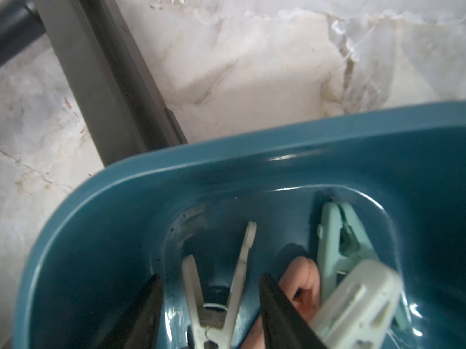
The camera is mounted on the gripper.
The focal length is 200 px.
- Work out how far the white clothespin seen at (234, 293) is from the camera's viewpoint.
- Roughly 100 mm
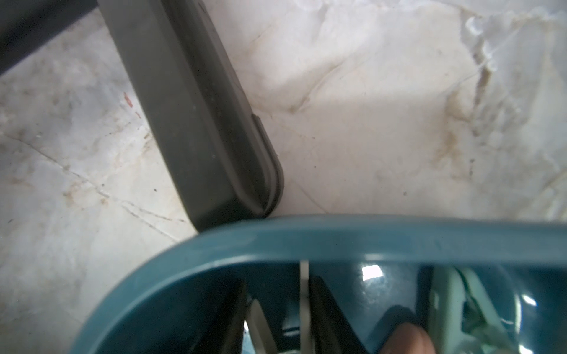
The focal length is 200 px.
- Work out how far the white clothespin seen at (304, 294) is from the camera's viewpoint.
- Roughly 88 mm
